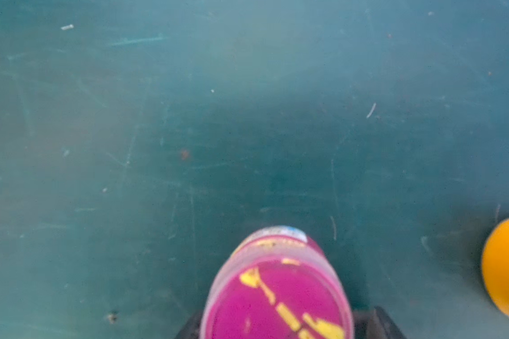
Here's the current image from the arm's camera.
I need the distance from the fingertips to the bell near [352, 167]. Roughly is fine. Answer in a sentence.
The camera can't see the bell from here.
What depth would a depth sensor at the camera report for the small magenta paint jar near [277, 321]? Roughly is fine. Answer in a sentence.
Measured from the camera, the small magenta paint jar near [277, 321] is 2 inches away.
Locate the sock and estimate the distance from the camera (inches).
I'd need a view that shows the sock, and this one doesn't.
